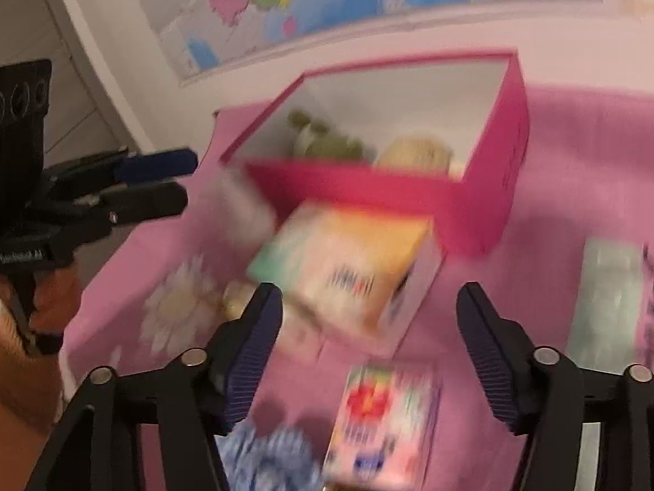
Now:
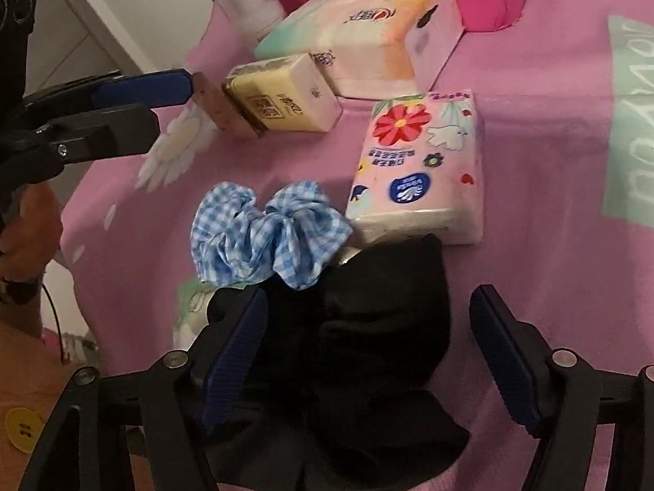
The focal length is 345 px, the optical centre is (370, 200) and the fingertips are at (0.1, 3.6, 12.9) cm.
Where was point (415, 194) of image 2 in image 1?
[372, 473]
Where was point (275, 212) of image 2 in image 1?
[272, 465]
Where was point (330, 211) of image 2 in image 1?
[311, 464]
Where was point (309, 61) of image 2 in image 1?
[296, 312]
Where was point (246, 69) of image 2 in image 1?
[240, 292]
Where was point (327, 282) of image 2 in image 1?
out of view
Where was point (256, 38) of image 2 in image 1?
[249, 252]
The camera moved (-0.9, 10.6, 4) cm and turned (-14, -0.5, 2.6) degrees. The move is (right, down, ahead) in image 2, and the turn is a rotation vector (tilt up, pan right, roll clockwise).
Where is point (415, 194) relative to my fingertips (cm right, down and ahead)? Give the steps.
Same point in image 1: (372, 473)
Lens distortion: too large to triangulate
Estimated depth ≈ 13.2 cm
Right of the camera = (x - centre x) · depth / focal length = (415 - 370) · 13.2 / 345 = 1.7 cm
Down from the camera = (y - centre y) · depth / focal length = (194 - 200) · 13.2 / 345 = -0.2 cm
From the fingertips = (right, down, depth) - fingertips = (1.7, -0.2, 13.2) - (0.1, 3.6, 12.9) = (1.6, -3.8, 0.3) cm
Would closing now pinch that exact spot? no
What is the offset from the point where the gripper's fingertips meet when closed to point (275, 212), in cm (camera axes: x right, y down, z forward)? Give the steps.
Same point in image 1: (272, 465)
Lens distortion: too large to triangulate
Estimated depth ≈ 14.3 cm
Right of the camera ≈ -4.1 cm
Down from the camera ≈ 0.5 cm
From the fingertips = (right, down, depth) - fingertips = (-4.1, 0.5, 14.3) - (0.1, 3.6, 12.9) = (-4.2, -3.1, 1.4) cm
Would closing now pinch that exact spot? no
